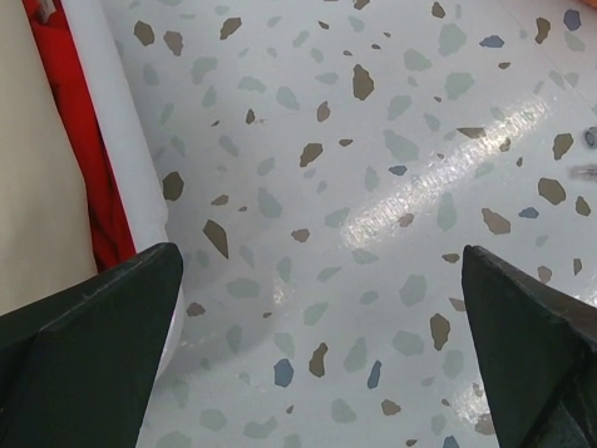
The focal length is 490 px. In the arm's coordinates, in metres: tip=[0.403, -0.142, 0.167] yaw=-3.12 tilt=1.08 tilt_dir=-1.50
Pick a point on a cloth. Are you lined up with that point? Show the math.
Cloth: at (114, 249)
Going straight down, the gripper lands at: (348, 275)
Gap right in the picture ≈ -0.112 m
Gap up in the picture ≈ 0.009 m
Picture right, in the arm's axes = (cos(yaw), sin(yaw)) = (cos(-3.12), sin(-3.12)) = (-1.000, -0.022)
Picture up, in the arm's axes = (-sin(yaw), cos(yaw)) = (0.022, -1.000)
Move = gap right × picture right + gap up × picture up = -0.112 × (-1.000, -0.022) + 0.009 × (0.022, -1.000) = (0.112, -0.007) m
Goal = tip + move = (0.403, -0.142) + (0.112, -0.007) = (0.515, -0.149) m
Length of the move = √(0.112² + (-0.007)²) = 0.112 m
Lined up (within 0.02 m)? 0.112 ≥ 0.02, so no
